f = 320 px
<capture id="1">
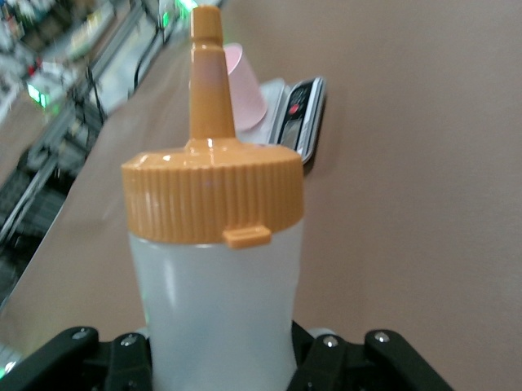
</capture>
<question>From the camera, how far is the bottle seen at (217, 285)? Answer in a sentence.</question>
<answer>The z-distance from the camera to the bottle seen at (217, 285) is 8.1 cm.</answer>
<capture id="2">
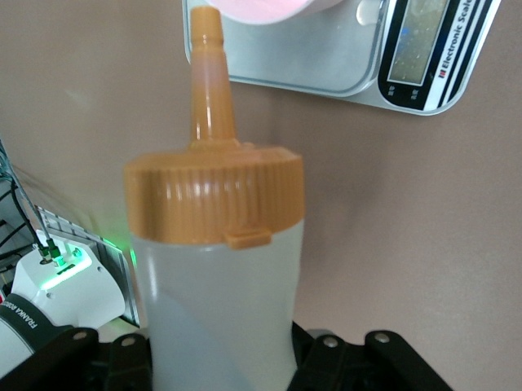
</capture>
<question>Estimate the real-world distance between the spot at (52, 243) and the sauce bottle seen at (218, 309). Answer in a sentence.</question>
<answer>A straight line from the spot at (52, 243) to the sauce bottle seen at (218, 309) would be 58.4 cm long.</answer>
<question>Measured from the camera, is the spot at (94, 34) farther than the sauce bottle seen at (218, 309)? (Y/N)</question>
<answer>Y</answer>
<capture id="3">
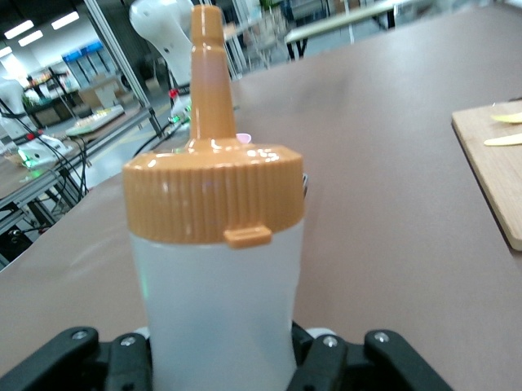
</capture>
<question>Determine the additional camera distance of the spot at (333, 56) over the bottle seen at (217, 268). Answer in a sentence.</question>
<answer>Seen from the camera, the spot at (333, 56) lies further off than the bottle seen at (217, 268) by about 128.1 cm.</answer>
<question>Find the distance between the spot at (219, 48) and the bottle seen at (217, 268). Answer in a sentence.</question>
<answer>A straight line from the spot at (219, 48) to the bottle seen at (217, 268) would be 6.6 cm long.</answer>
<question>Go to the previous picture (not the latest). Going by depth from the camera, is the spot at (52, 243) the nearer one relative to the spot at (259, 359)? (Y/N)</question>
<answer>N</answer>
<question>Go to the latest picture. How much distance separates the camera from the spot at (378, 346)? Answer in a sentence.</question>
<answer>The distance between the camera and the spot at (378, 346) comes out to 9.9 cm.</answer>
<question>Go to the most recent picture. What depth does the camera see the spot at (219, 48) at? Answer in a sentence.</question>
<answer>The estimated depth of the spot at (219, 48) from the camera is 9.6 cm.</answer>
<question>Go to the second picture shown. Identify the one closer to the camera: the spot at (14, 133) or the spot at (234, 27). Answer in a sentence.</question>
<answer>Of the spot at (14, 133) and the spot at (234, 27), nearest the camera position is the spot at (234, 27).</answer>
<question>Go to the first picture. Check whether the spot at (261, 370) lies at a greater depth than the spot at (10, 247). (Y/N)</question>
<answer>N</answer>
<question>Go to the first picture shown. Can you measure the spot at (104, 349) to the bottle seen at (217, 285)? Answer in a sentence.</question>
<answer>The segment joining the spot at (104, 349) and the bottle seen at (217, 285) has a length of 5.9 cm.</answer>
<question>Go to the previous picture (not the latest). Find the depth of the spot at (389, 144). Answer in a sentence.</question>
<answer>The distance from the camera to the spot at (389, 144) is 24.3 cm.</answer>
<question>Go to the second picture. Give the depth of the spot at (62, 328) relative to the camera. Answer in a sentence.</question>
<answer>By my estimate, the spot at (62, 328) is 47.0 cm from the camera.</answer>
